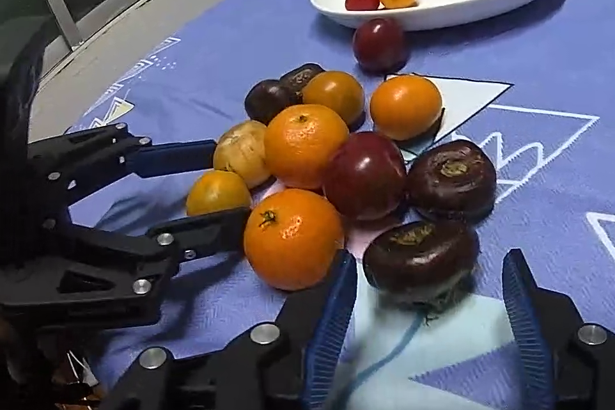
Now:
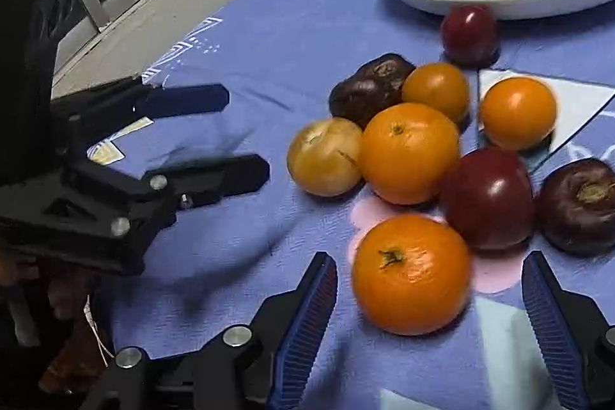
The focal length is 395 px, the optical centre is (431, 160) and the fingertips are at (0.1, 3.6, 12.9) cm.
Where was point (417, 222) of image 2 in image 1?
[295, 196]
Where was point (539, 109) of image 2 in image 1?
[421, 102]
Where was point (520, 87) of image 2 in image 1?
[405, 84]
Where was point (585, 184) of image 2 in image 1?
[449, 161]
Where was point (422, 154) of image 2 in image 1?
[310, 143]
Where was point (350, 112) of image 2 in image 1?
[259, 114]
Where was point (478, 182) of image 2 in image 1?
[349, 161]
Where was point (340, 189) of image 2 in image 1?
[254, 182]
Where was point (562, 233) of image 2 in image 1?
[425, 203]
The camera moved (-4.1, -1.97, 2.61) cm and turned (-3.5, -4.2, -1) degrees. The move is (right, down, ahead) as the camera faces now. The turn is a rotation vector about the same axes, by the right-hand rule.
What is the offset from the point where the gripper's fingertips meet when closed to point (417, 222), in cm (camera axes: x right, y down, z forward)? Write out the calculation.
In image 1: (295, 196)
Lens distortion: too large to triangulate
Depth by eye: about 14.0 cm
Right of the camera = (x - centre x) * depth / focal length = (417 - 431) * 14.0 / 395 = -0.5 cm
Down from the camera = (y - centre y) * depth / focal length = (222 - 160) * 14.0 / 395 = 2.2 cm
From the fingertips = (right, down, depth) - fingertips = (-0.5, 2.2, 14.0) - (0.1, 3.6, 12.9) = (-0.6, -1.4, 1.1) cm
If I closed now, would that point be between the fingertips? maybe
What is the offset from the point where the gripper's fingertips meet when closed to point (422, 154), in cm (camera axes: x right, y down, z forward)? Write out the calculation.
In image 1: (310, 143)
Lens distortion: small
With the camera's turn undone = (310, 143) rotated by (3.5, 4.2, 1) degrees = (341, 117)
Shift in x = 341 - 422 = -81 px
Pixels from centre = 341 - 431 = -90 px
Depth = (focal length * move right - pixels from centre * move ahead) / shift = (395 * (-4.1) - (-90) * 2.61) / (-81) = (-1619.5 - (-234.9)) / (-81) = -1384.6 / (-81) = 17.1 cm
Right of the camera = (x - centre x) * depth / focal length = (422 - 431) * 17.1 / 395 = -0.4 cm
Down from the camera = (y - centre y) * depth / focal length = (154 - 160) * 17.1 / 395 = -0.3 cm
From the fingertips = (right, down, depth) - fingertips = (-0.4, -0.3, 17.1) - (0.1, 3.6, 12.9) = (-0.5, -3.9, 4.2) cm
If I closed now, would that point be between the fingertips? no
